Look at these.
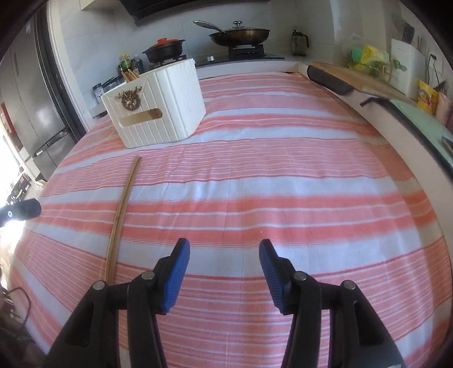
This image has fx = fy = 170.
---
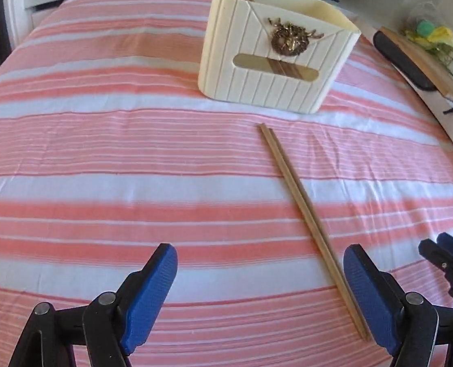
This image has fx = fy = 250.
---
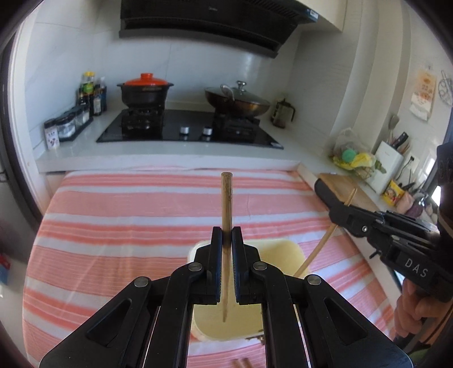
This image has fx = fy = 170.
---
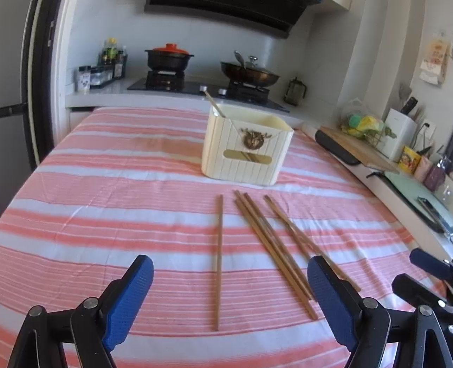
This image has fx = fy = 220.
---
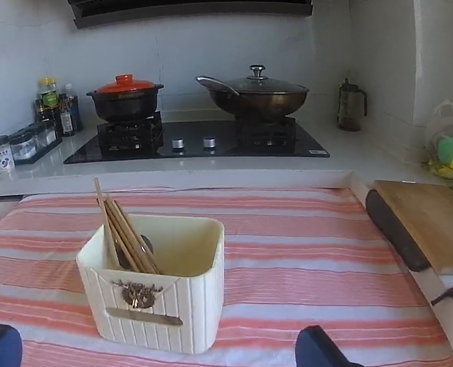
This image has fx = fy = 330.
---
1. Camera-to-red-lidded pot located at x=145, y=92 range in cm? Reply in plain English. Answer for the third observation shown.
The camera is 55.1 centimetres from the red-lidded pot located at x=145, y=92.
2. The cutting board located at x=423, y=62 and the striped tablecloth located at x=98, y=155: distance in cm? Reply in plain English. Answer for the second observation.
Best guess: 68.9 centimetres.
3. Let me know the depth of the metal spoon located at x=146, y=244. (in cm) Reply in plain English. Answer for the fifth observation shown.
The depth is 44.6 centimetres.
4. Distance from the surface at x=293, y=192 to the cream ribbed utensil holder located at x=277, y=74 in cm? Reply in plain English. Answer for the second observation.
I get 12.9 centimetres.
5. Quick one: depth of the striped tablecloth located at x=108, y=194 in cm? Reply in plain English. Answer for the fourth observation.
Looks like 32.0 centimetres.
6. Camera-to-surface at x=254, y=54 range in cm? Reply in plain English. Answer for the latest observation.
Somewhere near 124.5 centimetres.
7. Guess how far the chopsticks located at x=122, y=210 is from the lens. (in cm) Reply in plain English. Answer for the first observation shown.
Approximately 19.3 centimetres.
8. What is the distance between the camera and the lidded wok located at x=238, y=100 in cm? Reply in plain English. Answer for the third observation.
Approximately 62.2 centimetres.
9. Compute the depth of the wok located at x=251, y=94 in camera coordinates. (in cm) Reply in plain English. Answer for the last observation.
Approximately 91.0 centimetres.
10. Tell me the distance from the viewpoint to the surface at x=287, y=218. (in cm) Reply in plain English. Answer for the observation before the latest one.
The surface at x=287, y=218 sits about 36.0 centimetres away.
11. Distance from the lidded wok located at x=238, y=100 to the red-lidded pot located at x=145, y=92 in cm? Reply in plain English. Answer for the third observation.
Straight line: 36.5 centimetres.
